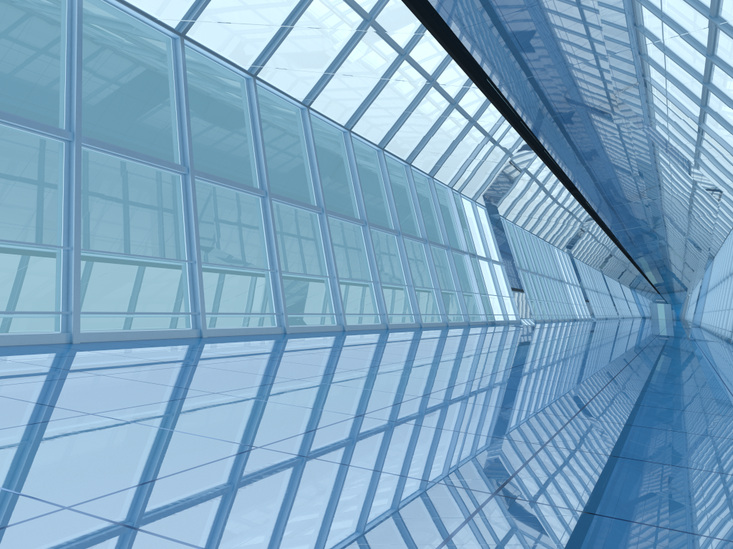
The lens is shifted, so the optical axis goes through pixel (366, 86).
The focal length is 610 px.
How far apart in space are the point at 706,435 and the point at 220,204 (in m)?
43.3

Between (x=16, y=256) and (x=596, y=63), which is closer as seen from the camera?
(x=596, y=63)

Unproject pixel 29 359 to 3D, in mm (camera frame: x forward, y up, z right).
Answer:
(4821, -2177, -2679)

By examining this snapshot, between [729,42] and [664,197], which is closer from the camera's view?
[729,42]

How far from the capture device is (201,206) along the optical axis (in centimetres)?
4521

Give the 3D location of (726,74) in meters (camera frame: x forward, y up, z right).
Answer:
(9.26, 0.17, 5.51)

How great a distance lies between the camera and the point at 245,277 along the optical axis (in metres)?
40.4

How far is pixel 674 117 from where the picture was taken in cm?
1095

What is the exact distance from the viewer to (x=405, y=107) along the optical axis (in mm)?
11056

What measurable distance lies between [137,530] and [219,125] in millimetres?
47547

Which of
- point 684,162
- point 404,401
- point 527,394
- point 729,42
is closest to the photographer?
point 404,401

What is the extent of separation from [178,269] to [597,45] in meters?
42.4

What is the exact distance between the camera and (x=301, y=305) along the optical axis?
36388mm

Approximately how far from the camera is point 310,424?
3072 millimetres

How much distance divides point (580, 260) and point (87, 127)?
141 ft

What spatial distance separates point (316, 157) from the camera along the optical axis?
1273 centimetres

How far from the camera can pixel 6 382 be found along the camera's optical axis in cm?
374

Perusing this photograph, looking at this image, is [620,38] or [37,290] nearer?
[620,38]

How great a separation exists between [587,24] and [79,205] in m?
6.23

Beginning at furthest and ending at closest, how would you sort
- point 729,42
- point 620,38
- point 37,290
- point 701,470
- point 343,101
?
point 37,290 > point 343,101 > point 729,42 > point 620,38 > point 701,470

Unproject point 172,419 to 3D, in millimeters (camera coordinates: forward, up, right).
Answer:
(3005, -1655, -960)

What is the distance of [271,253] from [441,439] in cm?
757

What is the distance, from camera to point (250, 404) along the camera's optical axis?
3.50 m
